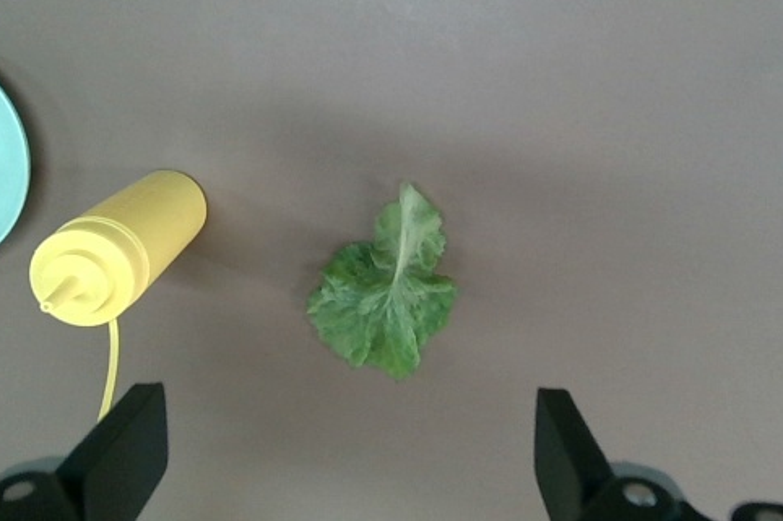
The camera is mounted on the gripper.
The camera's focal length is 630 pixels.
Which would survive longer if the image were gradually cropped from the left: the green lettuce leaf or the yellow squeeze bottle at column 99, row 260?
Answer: the green lettuce leaf
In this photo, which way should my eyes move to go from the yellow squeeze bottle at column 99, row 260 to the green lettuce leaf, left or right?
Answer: right
